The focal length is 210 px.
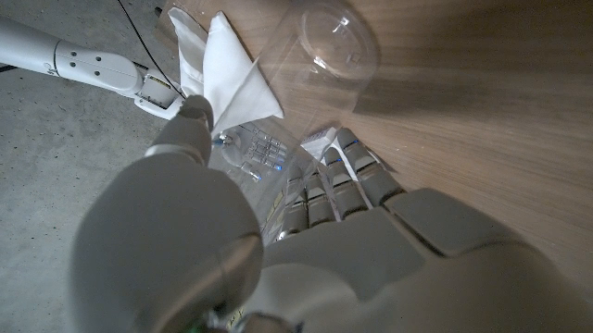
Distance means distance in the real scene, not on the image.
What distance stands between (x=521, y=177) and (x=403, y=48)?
0.117 metres

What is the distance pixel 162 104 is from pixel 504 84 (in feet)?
1.749

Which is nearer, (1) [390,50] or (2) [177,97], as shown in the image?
(1) [390,50]

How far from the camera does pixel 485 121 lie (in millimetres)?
119

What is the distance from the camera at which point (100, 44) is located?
630mm

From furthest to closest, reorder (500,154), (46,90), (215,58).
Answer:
(46,90) > (215,58) > (500,154)

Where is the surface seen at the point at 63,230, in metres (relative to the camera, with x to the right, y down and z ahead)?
(-0.814, 0.193, 0.734)

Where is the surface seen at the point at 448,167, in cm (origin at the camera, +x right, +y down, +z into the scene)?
(14.4, -0.3, 19.0)

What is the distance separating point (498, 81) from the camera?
0.310ft

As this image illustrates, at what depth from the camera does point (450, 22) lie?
0.086m

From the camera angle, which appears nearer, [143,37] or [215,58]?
[215,58]

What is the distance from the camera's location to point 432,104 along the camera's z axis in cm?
13.4

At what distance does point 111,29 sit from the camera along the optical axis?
633mm

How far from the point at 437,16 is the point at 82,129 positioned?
3.105ft

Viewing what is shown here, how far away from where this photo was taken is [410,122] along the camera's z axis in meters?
0.168

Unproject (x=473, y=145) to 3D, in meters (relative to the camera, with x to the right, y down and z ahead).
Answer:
(0.125, -0.017, 0.142)

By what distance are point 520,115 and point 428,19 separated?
0.064m

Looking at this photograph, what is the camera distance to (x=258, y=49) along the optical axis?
9.37 inches

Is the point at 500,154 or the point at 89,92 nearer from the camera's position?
the point at 500,154

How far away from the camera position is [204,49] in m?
0.293

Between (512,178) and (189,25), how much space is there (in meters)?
0.378

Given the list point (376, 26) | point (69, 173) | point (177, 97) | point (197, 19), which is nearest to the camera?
point (376, 26)

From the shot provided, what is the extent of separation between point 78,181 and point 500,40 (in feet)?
3.399
